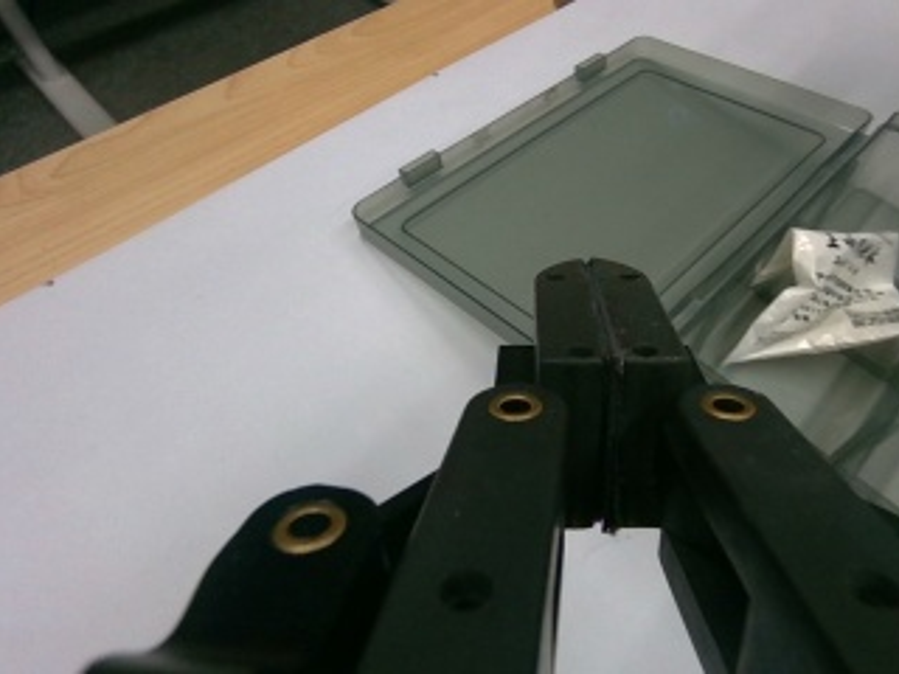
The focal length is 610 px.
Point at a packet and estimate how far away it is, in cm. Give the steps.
Location: (841, 310)
Edges: (816, 232), (829, 349)
Size in the image = √((829 - 816)² + (349 - 232)²) = 118 px
Real size ≈ 4.3 cm
Depth = focal length · real size / size in the image = 610 · 4.3 / 118 = 22.2 cm
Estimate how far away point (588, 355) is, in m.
0.09
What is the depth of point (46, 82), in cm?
126.2
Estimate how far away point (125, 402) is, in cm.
21.0
